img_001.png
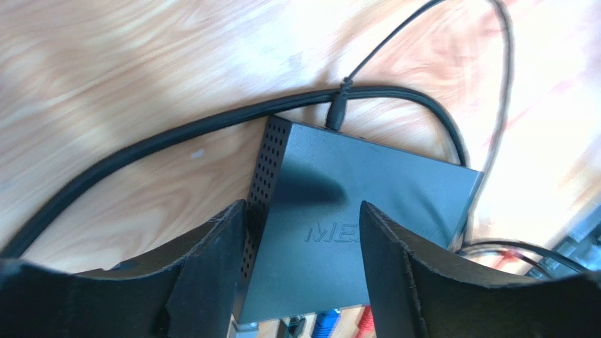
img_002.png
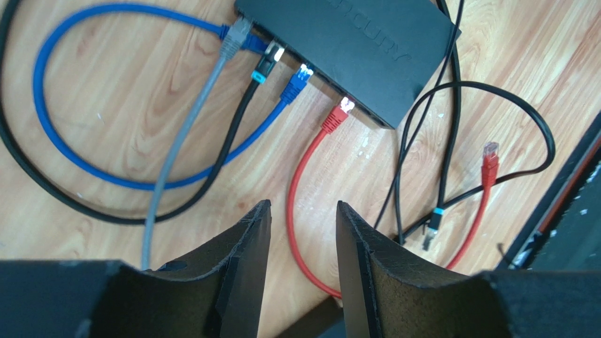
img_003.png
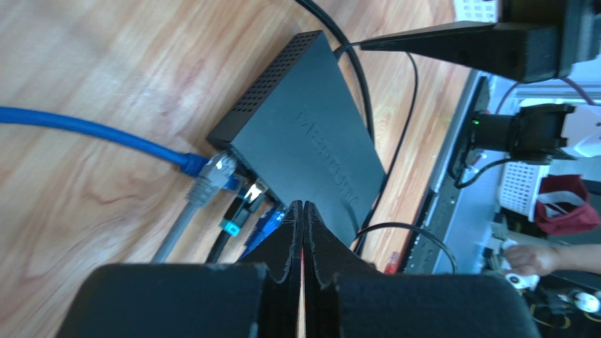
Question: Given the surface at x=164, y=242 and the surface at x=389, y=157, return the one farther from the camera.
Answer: the surface at x=389, y=157

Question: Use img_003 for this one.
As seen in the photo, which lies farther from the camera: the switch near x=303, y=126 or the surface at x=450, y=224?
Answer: the surface at x=450, y=224

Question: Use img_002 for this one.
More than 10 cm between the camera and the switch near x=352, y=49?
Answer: yep

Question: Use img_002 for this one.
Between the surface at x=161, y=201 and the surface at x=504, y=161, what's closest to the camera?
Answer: the surface at x=161, y=201

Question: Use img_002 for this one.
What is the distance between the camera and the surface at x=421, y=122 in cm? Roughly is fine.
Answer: 29 cm

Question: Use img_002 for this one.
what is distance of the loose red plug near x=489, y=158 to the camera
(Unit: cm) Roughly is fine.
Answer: 29 cm

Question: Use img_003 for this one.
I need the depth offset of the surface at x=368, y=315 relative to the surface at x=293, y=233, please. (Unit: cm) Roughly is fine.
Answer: -7 cm

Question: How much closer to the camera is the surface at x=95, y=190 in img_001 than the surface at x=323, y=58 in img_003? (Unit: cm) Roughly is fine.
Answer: 7 cm

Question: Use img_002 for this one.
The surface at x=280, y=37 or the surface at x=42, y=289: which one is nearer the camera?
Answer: the surface at x=42, y=289

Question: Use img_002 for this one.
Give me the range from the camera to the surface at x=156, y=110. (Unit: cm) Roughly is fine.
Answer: 24 cm

